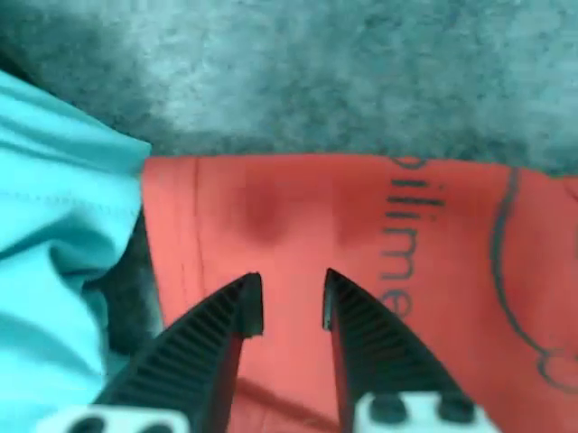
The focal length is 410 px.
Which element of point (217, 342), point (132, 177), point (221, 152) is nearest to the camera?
point (217, 342)

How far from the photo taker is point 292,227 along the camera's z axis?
5.41 inches

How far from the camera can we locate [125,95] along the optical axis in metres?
0.138

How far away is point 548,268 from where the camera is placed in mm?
138

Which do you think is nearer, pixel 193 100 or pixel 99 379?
pixel 99 379

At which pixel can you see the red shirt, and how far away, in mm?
(361, 244), 139 mm

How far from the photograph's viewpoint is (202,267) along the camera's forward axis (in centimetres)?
13.9

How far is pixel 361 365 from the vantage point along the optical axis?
0.088m

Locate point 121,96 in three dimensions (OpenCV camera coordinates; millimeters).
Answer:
(-56, -41, 138)

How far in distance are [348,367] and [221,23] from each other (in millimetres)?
110

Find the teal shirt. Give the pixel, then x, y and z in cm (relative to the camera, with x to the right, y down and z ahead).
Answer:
[54,234], at (-6.4, 0.5, 11.2)

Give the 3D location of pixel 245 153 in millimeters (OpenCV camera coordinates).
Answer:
(-15, -23, 145)

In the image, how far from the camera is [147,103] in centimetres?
13.9

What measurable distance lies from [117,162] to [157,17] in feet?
0.165

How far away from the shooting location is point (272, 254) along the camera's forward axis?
140 millimetres

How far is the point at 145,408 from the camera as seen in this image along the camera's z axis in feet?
0.252

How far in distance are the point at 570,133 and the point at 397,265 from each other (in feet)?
0.248

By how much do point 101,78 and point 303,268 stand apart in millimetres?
93

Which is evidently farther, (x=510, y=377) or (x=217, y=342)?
(x=510, y=377)
